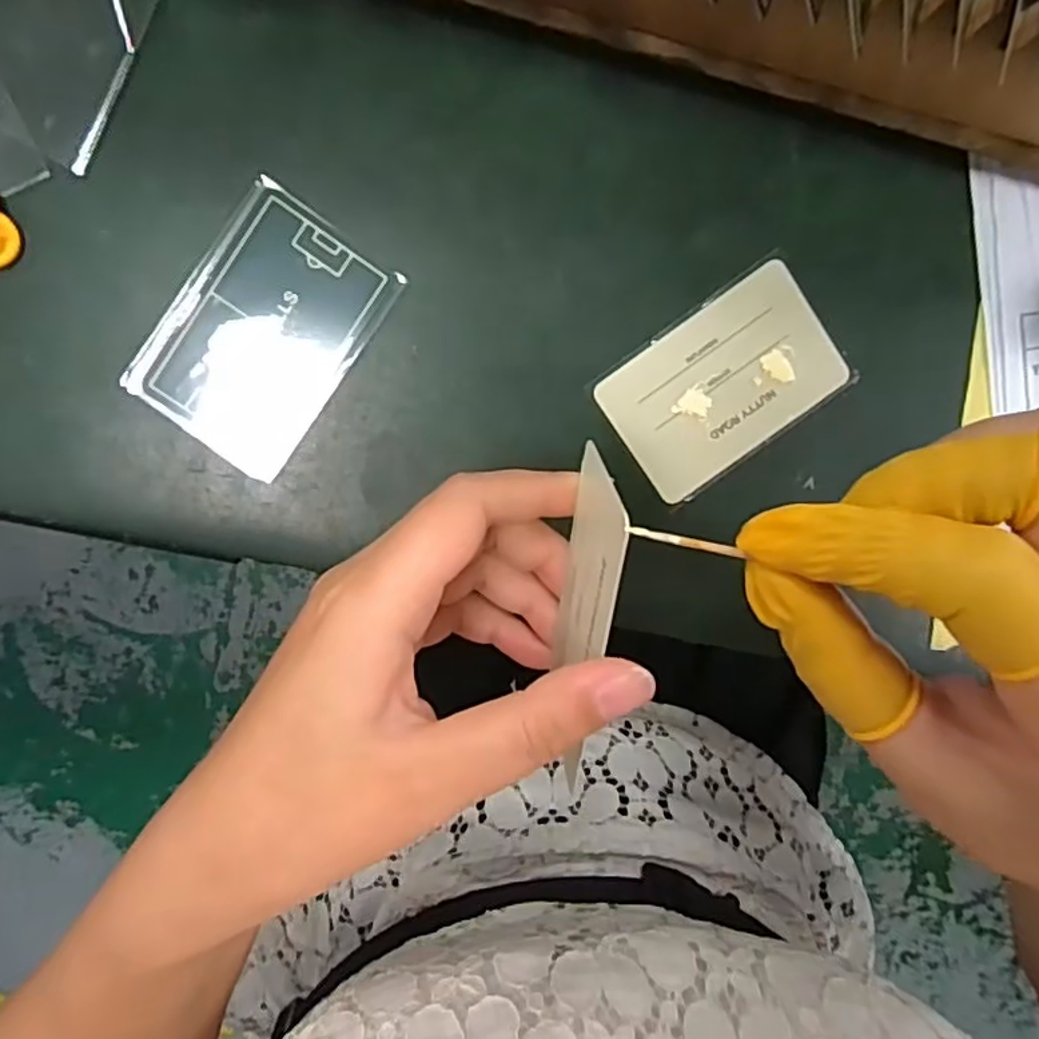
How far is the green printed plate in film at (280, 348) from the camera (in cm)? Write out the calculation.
Endpoints: (333, 227), (186, 434)
Real size ≈ 9.0 cm
Size in the image = √((333 - 186)² + (434 - 227)²) = 254 px
Focal length ≈ 760 px
Depth = focal length × real size / size in the image = 760 × 9.0 / 254 = 26.9 cm
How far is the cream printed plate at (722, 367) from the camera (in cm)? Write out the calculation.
Endpoints: (627, 449), (816, 314)
Real size ≈ 8.6 cm
Size in the image = √((816 - 627)² + (449 - 314)²) = 232 px
Depth = focal length × real size / size in the image = 760 × 8.6 / 232 = 28.2 cm
